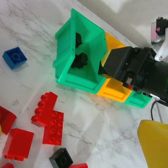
<question>Left/right offset of the blue brick located at (x=14, y=58) with respect to the end effector, in millimetres? Say it as you would aloud.</question>
<answer>left: one hundred eight millimetres</answer>
<question>Along the gripper's forward direction, how far do the fingertips have left to the blue brick located at (x=14, y=58), in millimetres? Say it as you would aloud.</question>
<answer>one hundred eighty-seven millimetres</answer>
